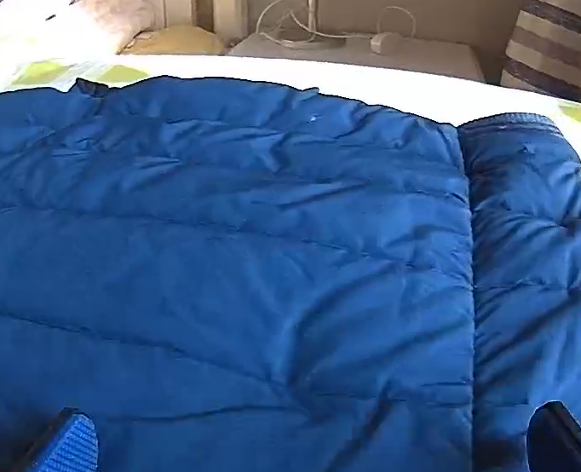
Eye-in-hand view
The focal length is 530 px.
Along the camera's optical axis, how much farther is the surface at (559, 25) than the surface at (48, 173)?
55.6 cm.
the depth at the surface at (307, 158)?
21.3 cm.
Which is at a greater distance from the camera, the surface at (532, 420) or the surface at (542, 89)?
The surface at (542, 89).
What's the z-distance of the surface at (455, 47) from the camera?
108.4 cm.
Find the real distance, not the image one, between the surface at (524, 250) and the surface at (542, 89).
78.0 cm.
